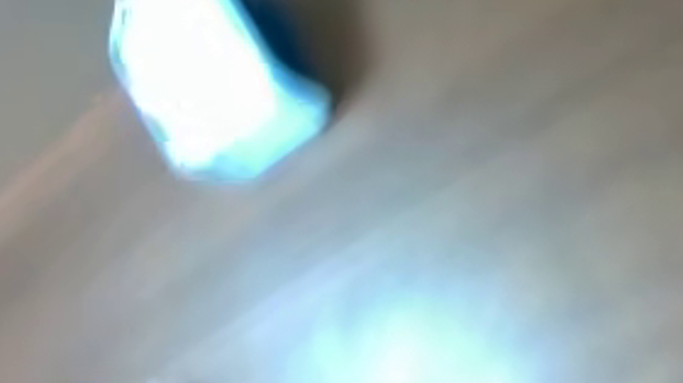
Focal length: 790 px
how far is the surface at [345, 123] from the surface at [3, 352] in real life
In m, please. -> 0.411 metres
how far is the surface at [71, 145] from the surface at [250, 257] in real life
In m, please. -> 0.237 metres
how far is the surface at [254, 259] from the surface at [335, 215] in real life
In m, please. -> 0.075 metres
